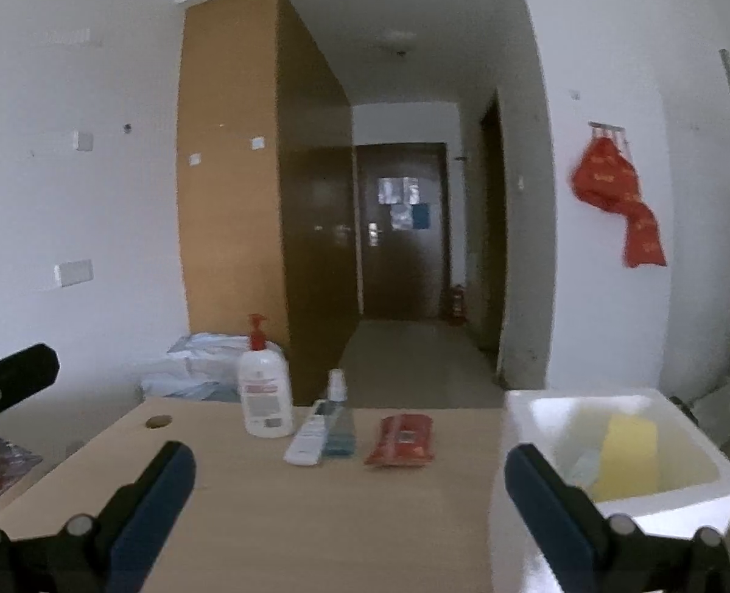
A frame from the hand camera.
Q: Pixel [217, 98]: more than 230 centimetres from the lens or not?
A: no
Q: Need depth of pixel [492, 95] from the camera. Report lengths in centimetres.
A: around 229.4 centimetres
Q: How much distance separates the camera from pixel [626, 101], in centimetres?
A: around 130.3 centimetres
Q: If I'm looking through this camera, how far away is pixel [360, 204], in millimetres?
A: around 4112 millimetres
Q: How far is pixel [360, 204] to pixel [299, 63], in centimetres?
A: around 221.3 centimetres
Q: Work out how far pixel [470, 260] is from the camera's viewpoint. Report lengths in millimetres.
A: around 3693 millimetres
